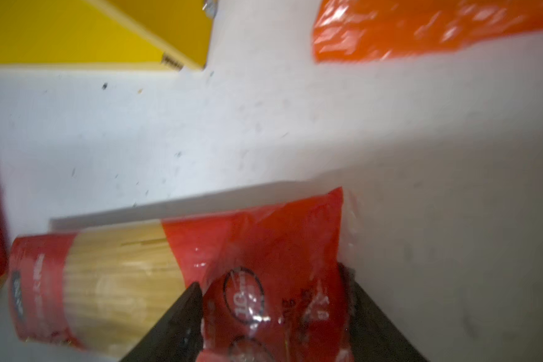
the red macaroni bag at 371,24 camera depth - 3.3 inches.
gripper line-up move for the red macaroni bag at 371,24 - 1.6 inches to the right, 3.9 inches up.
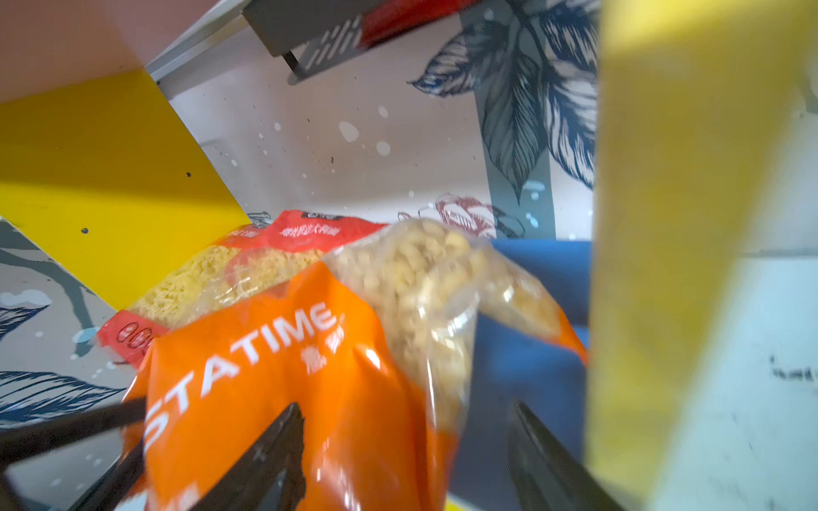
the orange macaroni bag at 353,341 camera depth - 5.8 inches.
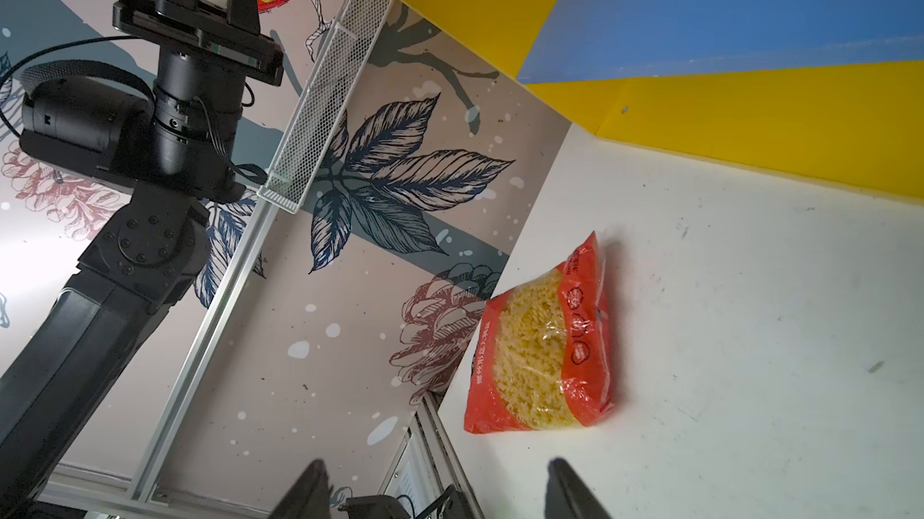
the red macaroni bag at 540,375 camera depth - 15.0 inches.
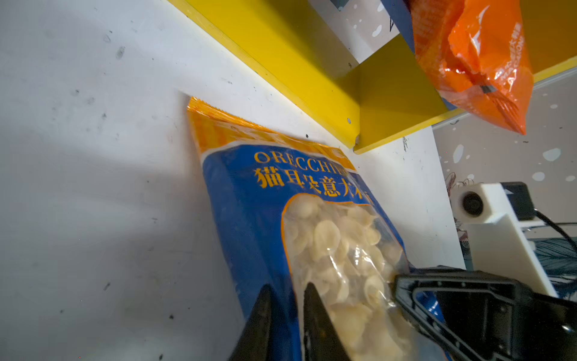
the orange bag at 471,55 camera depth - 5.9 inches.
